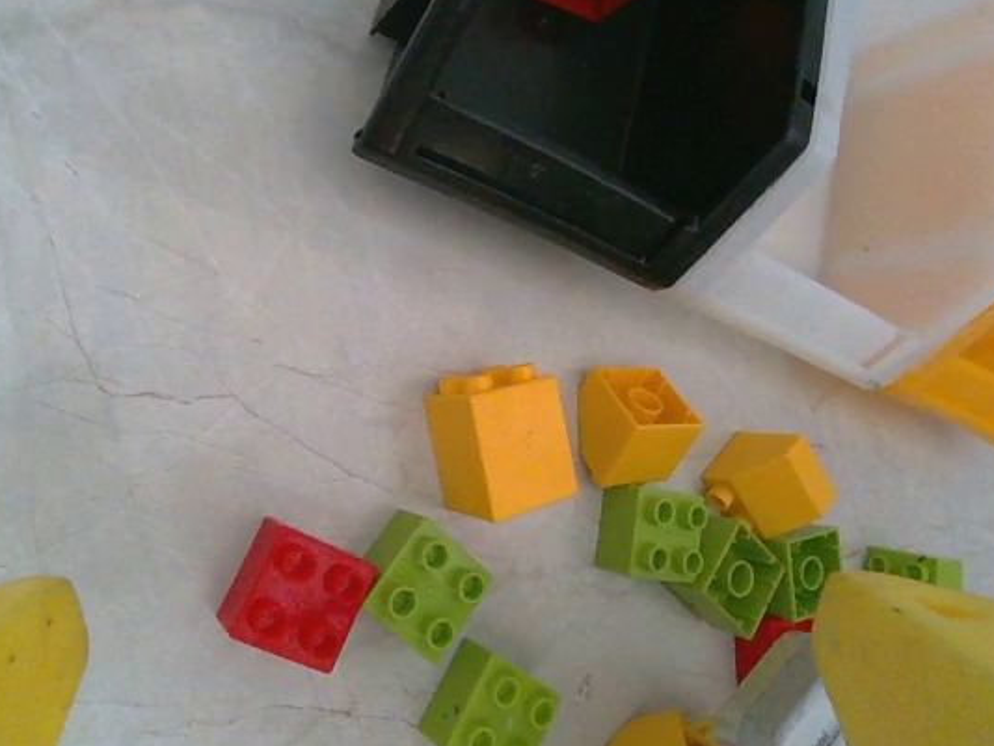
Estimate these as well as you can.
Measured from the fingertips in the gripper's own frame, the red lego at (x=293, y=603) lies 41 millimeters left, 79 millimeters down and 78 millimeters forward.
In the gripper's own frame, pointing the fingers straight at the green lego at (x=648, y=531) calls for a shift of 72 millimeters right and 100 millimeters down.
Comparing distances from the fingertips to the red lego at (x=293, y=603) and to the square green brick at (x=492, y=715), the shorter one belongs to the red lego.
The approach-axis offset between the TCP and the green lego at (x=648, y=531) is 131 millimeters.
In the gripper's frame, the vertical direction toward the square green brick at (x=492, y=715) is down.
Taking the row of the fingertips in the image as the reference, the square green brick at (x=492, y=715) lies below it.
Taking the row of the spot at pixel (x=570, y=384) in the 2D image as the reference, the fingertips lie below it.
